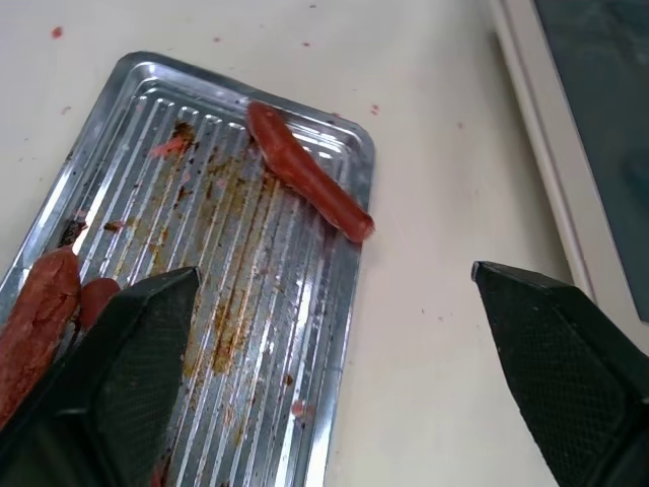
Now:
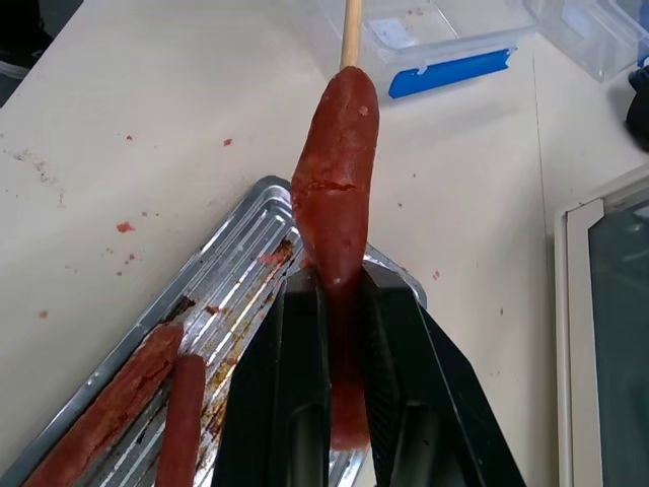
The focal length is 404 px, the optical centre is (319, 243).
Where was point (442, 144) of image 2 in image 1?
out of view
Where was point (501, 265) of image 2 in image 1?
[447, 80]
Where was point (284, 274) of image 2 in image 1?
[191, 161]
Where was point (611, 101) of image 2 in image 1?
out of view
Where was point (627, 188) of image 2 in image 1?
out of view
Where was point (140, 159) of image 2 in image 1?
out of view
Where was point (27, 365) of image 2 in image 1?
out of view
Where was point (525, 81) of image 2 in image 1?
out of view
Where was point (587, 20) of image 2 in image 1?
out of view
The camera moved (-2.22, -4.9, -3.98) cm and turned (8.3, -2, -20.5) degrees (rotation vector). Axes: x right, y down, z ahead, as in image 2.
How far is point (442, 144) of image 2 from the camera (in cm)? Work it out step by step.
Same point in image 1: out of view, so can't triangulate
Depth by eye: about 34.4 cm
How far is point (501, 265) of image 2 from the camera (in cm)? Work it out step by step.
Same point in image 1: (447, 80)
Lens distortion: small
Without the rotation = (447, 80) rotated by (-8.3, 2, 20.5) degrees = (495, 197)
Parallax in y = 197 - 265 = -68 px
Pixels from centre = 197 - 243 = -46 px
Depth = (focal length * move down - pixels from centre * move ahead) / parallax = (404 * (-4.9) - (-46) * (-3.98)) / (-68) = (-1979.6 - 183.08) / (-68) = -2162.68 / (-68) = 31.8 cm
